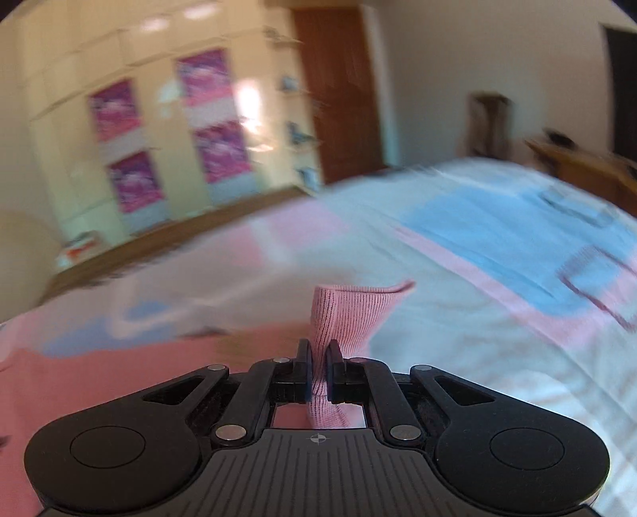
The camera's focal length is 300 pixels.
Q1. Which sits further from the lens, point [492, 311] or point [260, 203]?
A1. point [260, 203]

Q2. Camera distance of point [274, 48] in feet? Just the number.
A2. 6.3

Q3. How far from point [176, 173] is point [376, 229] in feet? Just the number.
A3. 7.0

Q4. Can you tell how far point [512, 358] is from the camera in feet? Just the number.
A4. 0.5

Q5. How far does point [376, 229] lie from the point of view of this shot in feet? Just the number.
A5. 1.1

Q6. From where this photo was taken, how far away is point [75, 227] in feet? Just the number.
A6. 5.8

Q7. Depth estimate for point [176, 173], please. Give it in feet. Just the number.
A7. 6.5

